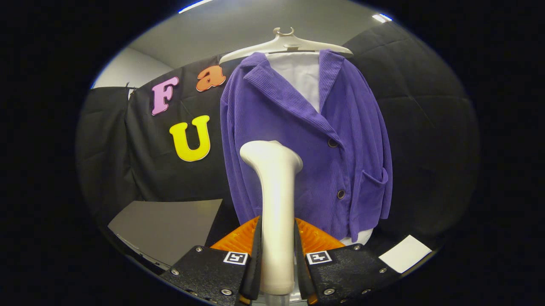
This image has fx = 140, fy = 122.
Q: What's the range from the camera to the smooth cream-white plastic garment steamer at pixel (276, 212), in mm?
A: 116 mm from the camera.
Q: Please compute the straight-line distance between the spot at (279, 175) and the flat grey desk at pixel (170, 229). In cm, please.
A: The distance is about 35.1 cm.
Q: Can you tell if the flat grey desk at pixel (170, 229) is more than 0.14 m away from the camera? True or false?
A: True.
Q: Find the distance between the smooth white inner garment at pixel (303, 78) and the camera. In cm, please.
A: 25.0 cm, roughly.
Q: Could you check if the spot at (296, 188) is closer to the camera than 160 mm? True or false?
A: False.
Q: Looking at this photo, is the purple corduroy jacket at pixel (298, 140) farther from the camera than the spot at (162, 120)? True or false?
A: False.
